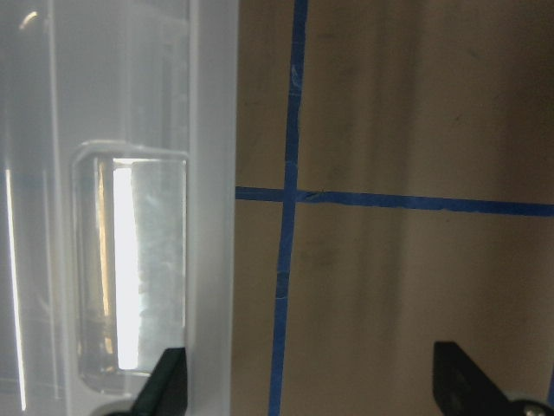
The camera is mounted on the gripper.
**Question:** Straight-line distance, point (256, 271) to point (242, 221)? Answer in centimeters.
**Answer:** 4.3 centimeters

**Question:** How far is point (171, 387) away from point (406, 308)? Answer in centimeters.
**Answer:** 24.7 centimeters

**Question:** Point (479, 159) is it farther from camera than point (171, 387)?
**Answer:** yes

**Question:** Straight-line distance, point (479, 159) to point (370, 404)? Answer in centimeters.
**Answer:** 22.2 centimeters

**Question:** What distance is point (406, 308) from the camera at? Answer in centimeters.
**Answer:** 32.8 centimeters

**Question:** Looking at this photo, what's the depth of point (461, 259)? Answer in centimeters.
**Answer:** 32.1 centimeters

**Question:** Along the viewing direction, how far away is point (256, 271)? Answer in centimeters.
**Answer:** 32.3 centimeters

